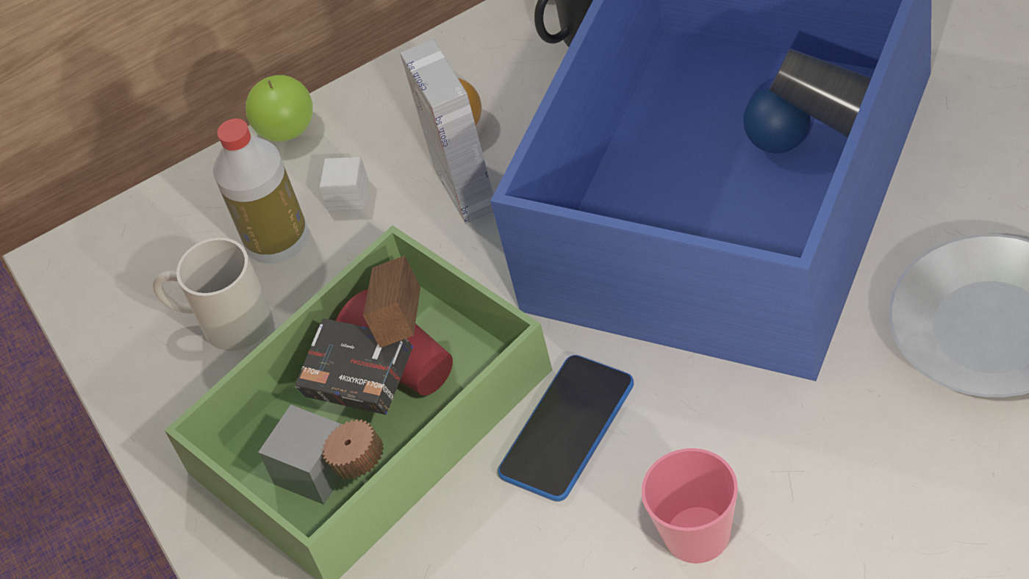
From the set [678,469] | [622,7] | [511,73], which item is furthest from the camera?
[511,73]

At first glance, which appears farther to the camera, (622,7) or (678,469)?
(622,7)

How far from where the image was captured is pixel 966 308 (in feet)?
5.968

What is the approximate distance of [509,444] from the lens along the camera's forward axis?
5.953 feet

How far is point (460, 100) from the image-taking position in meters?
1.857

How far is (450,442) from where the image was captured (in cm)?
178.3

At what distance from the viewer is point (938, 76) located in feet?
6.578

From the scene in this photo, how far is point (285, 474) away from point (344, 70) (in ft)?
2.635

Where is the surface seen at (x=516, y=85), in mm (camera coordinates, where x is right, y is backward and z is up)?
(2, -2093, 219)

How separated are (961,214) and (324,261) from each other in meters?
0.637

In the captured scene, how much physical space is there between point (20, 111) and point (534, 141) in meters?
0.726

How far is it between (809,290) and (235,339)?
580 mm

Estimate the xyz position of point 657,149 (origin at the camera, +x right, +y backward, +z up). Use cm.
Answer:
(14.7, -200.2, 14.4)

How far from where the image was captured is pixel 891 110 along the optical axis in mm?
1856

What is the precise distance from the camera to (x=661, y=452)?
1782 mm

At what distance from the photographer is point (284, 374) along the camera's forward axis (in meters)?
1.879
